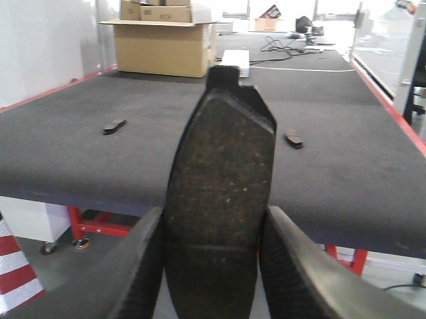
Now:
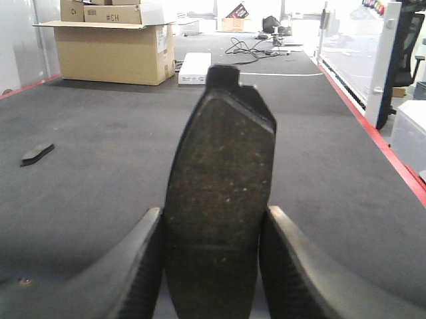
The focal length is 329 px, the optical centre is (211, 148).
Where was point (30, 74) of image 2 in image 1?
[91, 66]
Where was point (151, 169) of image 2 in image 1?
hidden
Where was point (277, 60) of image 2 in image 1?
[310, 58]
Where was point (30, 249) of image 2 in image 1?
[125, 188]
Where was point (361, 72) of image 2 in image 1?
[391, 67]
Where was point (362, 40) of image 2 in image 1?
[393, 37]
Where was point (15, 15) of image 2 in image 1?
[82, 14]
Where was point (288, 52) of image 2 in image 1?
[321, 51]
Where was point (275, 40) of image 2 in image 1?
[308, 39]
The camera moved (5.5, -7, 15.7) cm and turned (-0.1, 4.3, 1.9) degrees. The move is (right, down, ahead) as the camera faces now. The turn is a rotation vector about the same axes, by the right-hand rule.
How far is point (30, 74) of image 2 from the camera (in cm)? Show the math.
Match in image 1: (91, 66)
Lens distortion: small
Corrected for the turn = (91, 66) rotated by (0.1, -4.3, -1.9) degrees = (59, 67)
Disparity in x = 59 − 30 = 29 px
Pixels from centre = 59 − 211 = -152 px
Depth = (focal length × move right − pixels from centre × move ahead) / disparity = (329 × 5.5 − (-152) × 15.7) / 29 = (1809.5 − (-2386.4)) / 29 = 4195.9 / 29 = 144.7 cm
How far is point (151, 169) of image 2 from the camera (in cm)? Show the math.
Match in image 1: hidden, so can't triangulate
Estimated depth ≈ 73.2 cm
